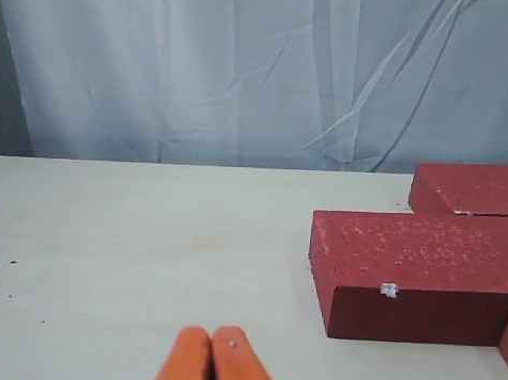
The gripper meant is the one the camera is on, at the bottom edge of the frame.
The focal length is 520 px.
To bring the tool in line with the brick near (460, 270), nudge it right.
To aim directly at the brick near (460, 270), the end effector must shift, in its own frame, down.
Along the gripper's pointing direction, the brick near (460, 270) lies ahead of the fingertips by 26.2cm.
